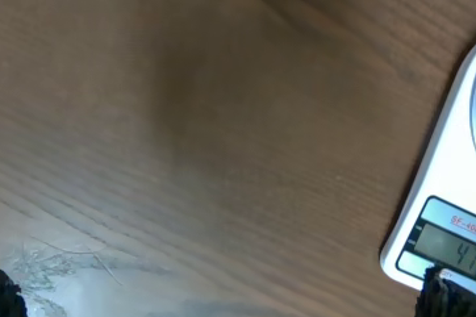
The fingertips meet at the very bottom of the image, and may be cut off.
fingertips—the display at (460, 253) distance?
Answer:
25.2 centimeters
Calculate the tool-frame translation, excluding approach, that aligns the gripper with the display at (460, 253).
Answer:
right: 16.1 centimeters, then down: 11.4 centimeters
